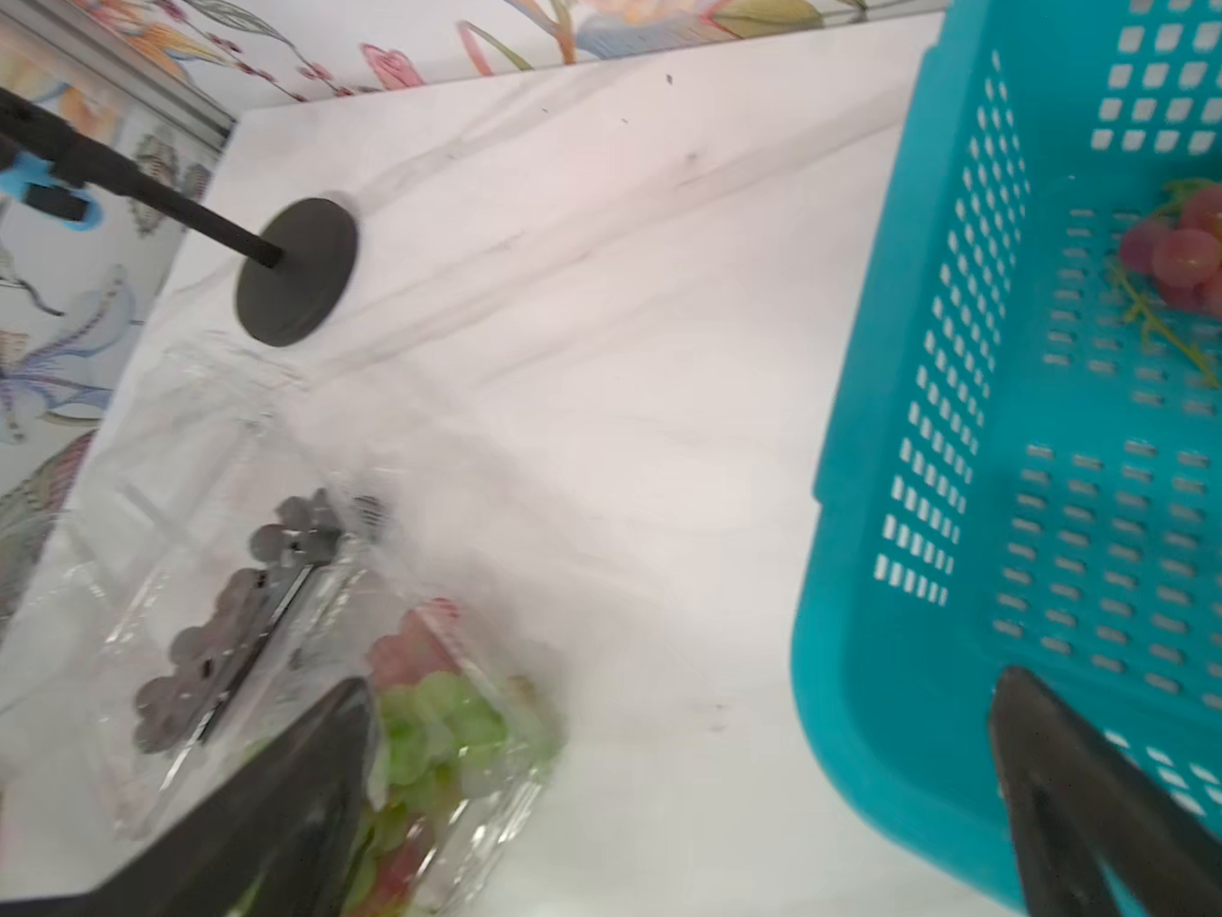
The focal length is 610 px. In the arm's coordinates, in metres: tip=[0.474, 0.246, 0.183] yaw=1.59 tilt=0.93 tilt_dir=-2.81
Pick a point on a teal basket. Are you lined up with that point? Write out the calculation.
Teal basket: pixel (907, 422)
Where the gripper would land, going straight down: (778, 700)
Offset right in the image ≈ 0.038 m
Offset up in the image ≈ 0.067 m
Image right, in the arm's axes = (cos(yaw), sin(yaw)) = (cos(1.59), sin(1.59)) = (-0.019, 1.000)
Image up, in the arm's axes = (-sin(yaw), cos(yaw)) = (-1.000, -0.019)
Move = offset right × image right + offset up × image up = 0.038 × (-0.019, 1.000) + 0.067 × (-1.000, -0.019) = (-0.068, 0.037) m
Goal = tip + move = (0.474, 0.246) + (-0.068, 0.037) = (0.406, 0.283) m
Length of the move = √((-0.068)² + 0.037²) = 0.077 m
Lined up (within 0.02 m)? 0.077 ≥ 0.02, so no
